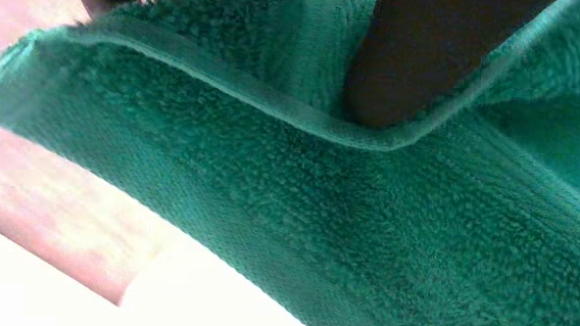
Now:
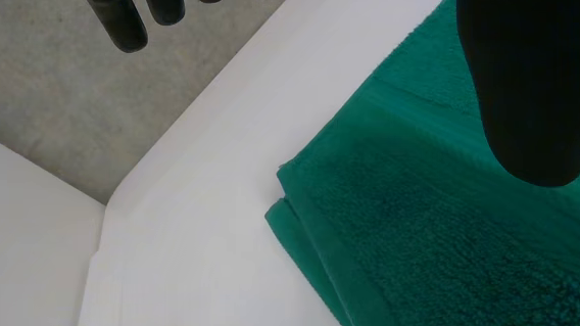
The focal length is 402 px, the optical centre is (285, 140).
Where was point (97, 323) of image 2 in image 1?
out of view
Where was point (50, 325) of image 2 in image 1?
out of view
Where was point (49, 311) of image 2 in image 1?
out of view
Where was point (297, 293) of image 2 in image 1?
out of view
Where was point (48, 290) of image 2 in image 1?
out of view
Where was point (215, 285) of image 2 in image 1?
out of view
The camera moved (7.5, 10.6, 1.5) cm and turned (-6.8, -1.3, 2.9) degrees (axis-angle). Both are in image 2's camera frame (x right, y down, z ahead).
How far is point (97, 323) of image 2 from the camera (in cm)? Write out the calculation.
In image 1: out of view, so can't triangulate
Estimated depth ~ 38.7 cm
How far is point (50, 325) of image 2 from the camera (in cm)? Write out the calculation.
In image 1: out of view, so can't triangulate
Estimated depth ~ 39.1 cm
